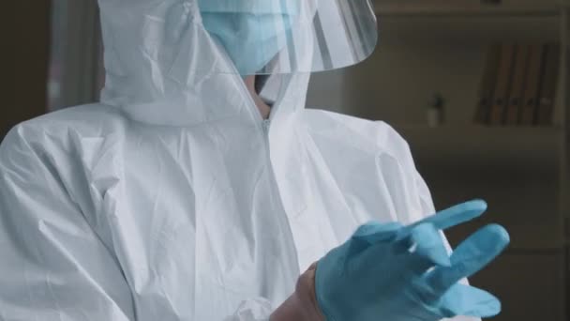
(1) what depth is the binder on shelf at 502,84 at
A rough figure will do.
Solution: It's about 5.0 meters away.
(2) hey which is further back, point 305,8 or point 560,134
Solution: Point 560,134.
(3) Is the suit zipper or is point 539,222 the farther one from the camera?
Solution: It's point 539,222.
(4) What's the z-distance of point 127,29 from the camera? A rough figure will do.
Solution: Roughly 2.8 meters.
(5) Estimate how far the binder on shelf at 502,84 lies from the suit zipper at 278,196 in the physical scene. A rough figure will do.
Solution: Close to 2.3 meters.
